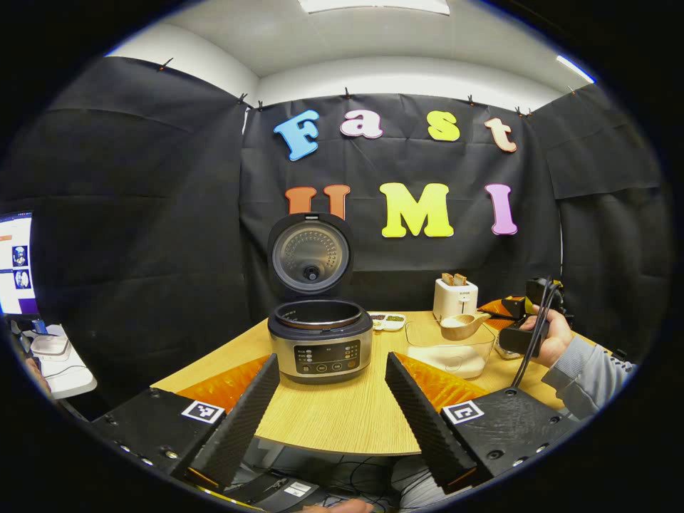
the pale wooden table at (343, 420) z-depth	0.283 metres
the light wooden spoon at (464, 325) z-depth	0.356 metres
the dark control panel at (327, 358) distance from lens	0.383 metres
